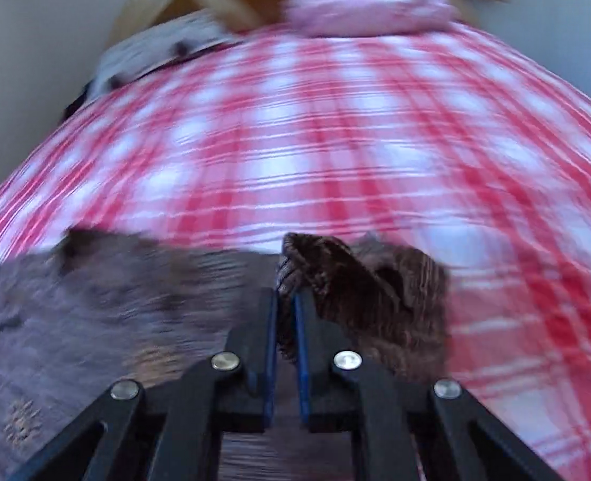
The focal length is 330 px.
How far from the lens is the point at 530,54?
116.6 cm

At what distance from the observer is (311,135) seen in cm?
48.6

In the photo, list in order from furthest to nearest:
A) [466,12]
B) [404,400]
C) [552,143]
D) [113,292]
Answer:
[466,12], [552,143], [113,292], [404,400]

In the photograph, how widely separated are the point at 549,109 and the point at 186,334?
2.419 ft

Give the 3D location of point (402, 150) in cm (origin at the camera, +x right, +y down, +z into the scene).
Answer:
(15.0, -12.3, 42.6)

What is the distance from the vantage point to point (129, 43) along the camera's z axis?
36.74 inches

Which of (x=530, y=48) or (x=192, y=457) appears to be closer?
(x=192, y=457)

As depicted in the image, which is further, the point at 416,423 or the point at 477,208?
the point at 477,208

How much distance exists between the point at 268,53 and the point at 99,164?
611mm

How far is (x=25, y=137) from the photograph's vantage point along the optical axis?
1.240 metres

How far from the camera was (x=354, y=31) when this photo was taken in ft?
2.821

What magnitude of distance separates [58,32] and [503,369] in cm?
210.9

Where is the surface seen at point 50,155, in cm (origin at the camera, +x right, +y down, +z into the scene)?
(-64.5, -21.1, 65.9)

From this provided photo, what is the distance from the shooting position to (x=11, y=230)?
449 mm

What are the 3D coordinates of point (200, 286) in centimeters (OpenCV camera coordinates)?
(-8.6, 4.3, 28.7)

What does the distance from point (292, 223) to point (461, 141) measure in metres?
0.289

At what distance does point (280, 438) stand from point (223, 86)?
0.761 metres

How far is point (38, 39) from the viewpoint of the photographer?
113.6 cm

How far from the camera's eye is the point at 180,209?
0.405 metres

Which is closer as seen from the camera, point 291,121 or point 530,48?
point 291,121

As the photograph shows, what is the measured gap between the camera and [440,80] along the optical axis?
0.595 meters

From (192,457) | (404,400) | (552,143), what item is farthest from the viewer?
(552,143)

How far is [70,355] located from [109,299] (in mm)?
75
